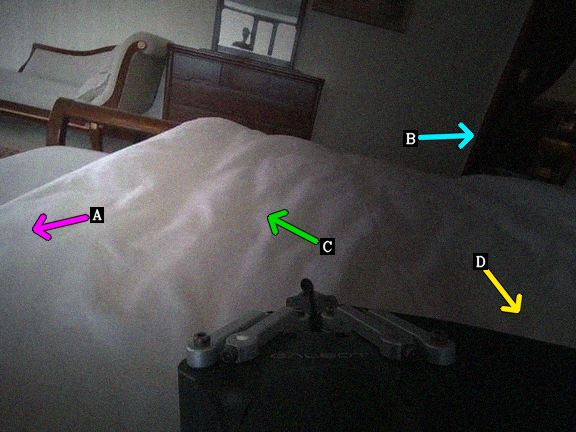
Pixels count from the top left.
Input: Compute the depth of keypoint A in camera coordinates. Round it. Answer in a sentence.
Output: From where the picture was taken, keypoint A is about 32 cm away.
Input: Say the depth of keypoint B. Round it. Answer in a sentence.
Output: The camera sees keypoint B at a depth of 327 cm.
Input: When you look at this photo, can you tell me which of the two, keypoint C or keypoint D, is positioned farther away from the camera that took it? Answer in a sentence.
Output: Between keypoint C and keypoint D, the one lying at greater depth is keypoint C.
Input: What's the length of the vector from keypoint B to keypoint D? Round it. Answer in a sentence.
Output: The 3D distance between keypoint B and keypoint D comes to 329 cm.
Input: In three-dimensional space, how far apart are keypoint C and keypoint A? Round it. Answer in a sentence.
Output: The distance separating keypoint C and keypoint A is roughly 30 cm.
